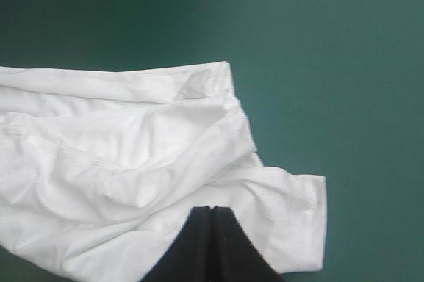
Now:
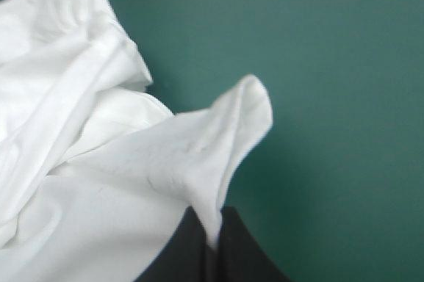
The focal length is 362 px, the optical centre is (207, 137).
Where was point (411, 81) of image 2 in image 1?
[417, 174]
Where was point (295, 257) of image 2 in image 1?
[317, 278]
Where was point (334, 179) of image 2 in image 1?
[355, 228]
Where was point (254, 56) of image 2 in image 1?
[315, 133]
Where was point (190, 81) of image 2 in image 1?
[268, 138]
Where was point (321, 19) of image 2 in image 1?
[363, 121]
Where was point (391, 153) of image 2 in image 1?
[397, 219]
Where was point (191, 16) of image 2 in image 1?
[279, 98]
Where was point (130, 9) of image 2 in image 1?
[240, 84]
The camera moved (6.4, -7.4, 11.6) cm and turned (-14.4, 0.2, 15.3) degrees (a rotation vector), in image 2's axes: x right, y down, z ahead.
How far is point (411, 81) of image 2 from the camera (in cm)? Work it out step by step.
Match in image 1: (417, 174)
Lens distortion: small
Without the rotation = (417, 174) rotated by (14.4, -0.2, -15.3) degrees = (411, 25)
Parallax in y = 25 − 81 = -56 px
Pixels from centre = 25 − 137 = -112 px
Depth = (focal length × move down − pixels from centre × move ahead) ÷ parallax = (362 × (-7.4) − (-112) × 11.6) ÷ (-56) = (-2678.8 − (-1299.2)) ÷ (-56) = -1379.6 ÷ (-56) = 24.6 cm
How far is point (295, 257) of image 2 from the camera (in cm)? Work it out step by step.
Match in image 1: (317, 278)
Lens distortion: small
Without the rotation = (317, 278) rotated by (14.4, -0.2, -15.3) degrees = (330, 150)
Parallax in y = 150 − 257 = -107 px
Pixels from centre = 150 − 137 = 13 px
Depth = (focal length × move down − pixels from centre × move ahead) ÷ parallax = (362 × (-7.4) − 13 × 11.6) ÷ (-107) = (-2678.8 − 150.8) ÷ (-107) = -2829.6 ÷ (-107) = 26.4 cm
